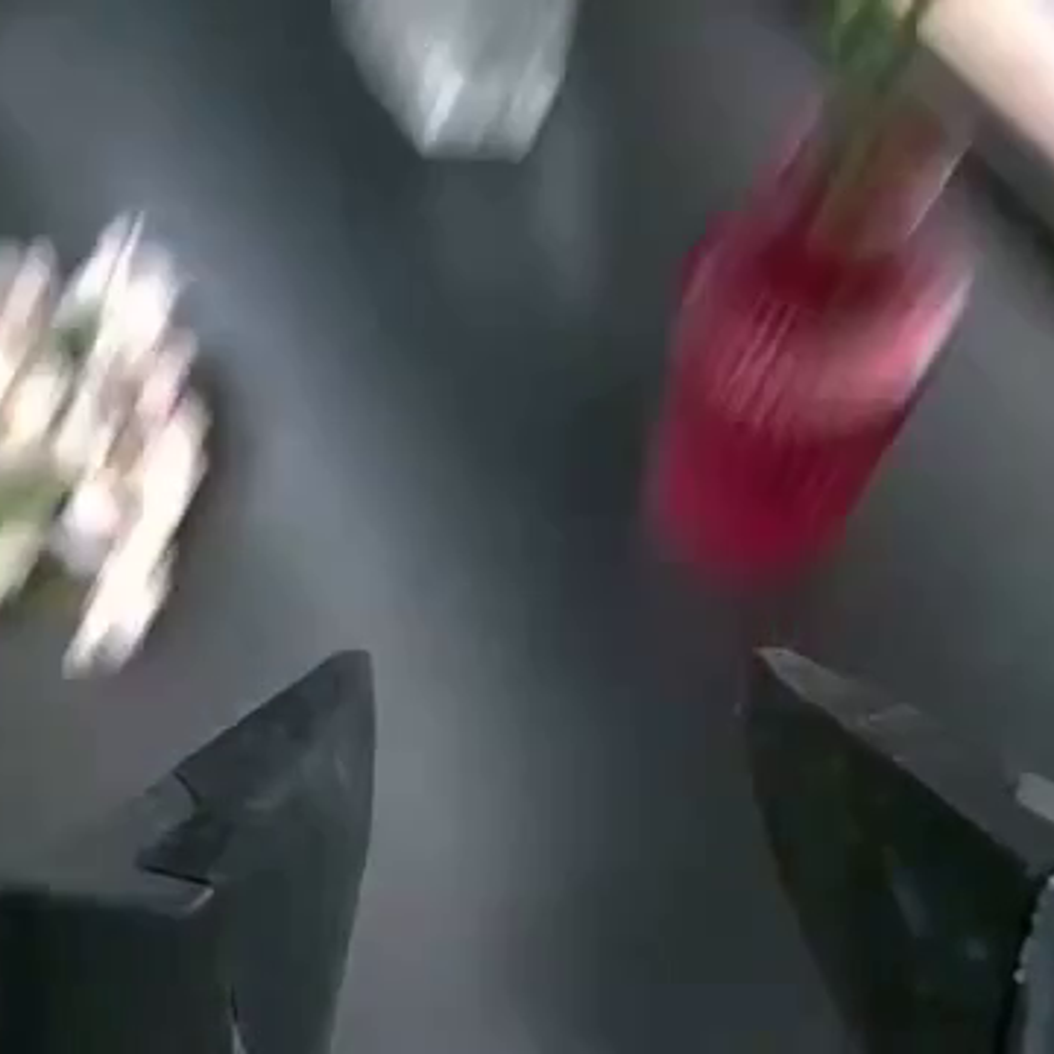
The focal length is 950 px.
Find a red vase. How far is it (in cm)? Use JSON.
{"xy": [827, 291], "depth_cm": 18.7}
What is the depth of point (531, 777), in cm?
25.9
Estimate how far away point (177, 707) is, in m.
0.276
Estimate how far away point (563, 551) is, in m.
0.281
